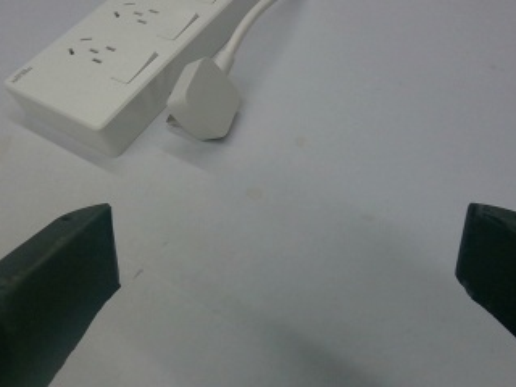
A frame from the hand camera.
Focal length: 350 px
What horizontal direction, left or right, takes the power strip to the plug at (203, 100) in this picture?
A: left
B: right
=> B
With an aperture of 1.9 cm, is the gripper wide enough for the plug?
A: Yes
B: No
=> B
